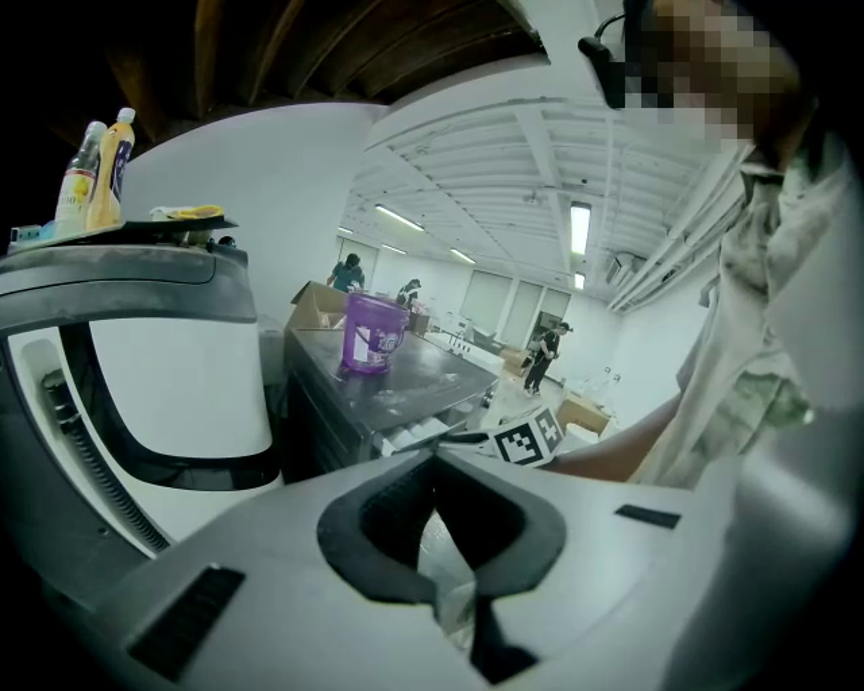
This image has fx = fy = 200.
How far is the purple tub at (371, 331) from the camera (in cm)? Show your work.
Actual size ≈ 14.4 cm
Opposite edges: (344, 331), (402, 336)
Apparent size = √((402 − 344)² + (336 − 331)²) = 58 px
Distance from the camera = focal length × actual size / apparent size = 200 × 14.4 / 58 = 49.7 cm
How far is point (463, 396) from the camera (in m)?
0.526
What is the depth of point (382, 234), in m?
4.922
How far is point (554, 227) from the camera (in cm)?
264.5
